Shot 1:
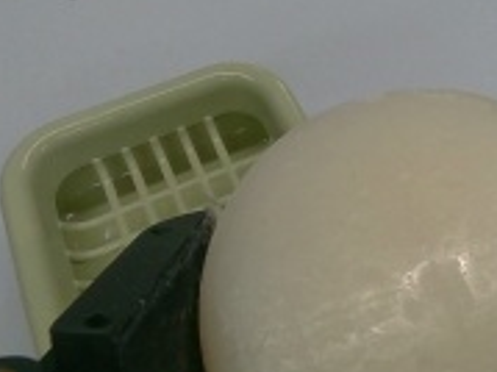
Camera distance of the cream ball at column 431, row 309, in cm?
6.8
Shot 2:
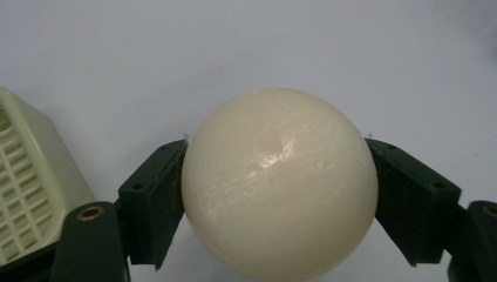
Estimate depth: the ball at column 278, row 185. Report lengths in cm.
7.1
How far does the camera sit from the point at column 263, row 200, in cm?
7.0
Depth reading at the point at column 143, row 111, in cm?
19.0
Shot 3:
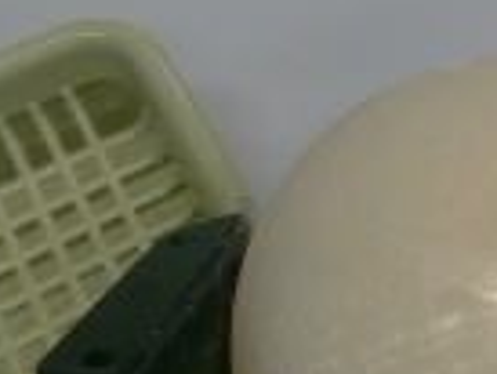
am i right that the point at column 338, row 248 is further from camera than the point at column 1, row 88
No.
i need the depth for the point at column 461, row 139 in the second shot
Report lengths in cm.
18.4
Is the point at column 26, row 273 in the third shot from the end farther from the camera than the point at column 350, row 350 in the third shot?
Yes.
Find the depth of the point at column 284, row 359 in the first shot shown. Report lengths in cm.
7.2
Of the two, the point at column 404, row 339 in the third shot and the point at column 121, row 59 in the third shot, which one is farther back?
point at column 121, row 59 in the third shot
